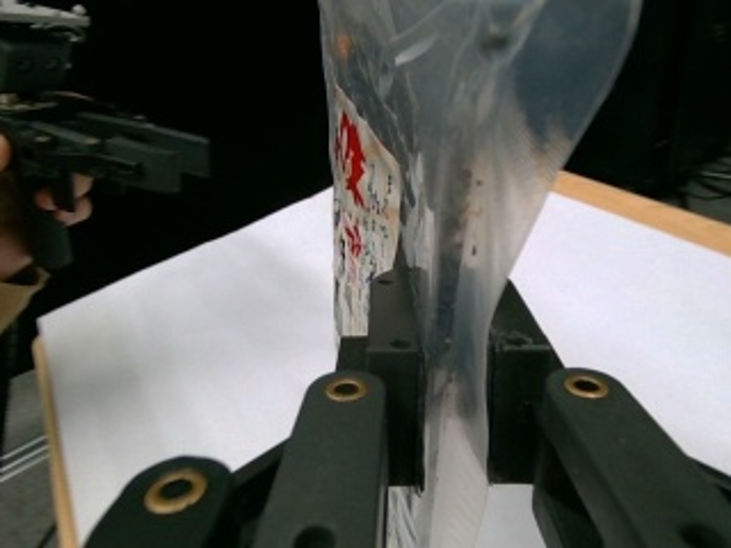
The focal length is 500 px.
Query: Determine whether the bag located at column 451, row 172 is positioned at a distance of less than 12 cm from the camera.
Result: yes
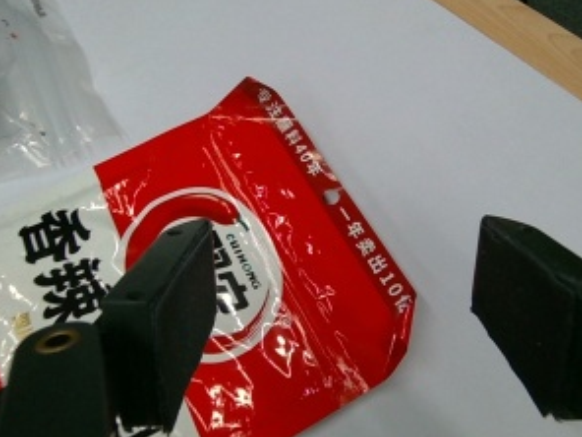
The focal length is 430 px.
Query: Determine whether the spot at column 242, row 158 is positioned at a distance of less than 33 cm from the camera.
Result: yes
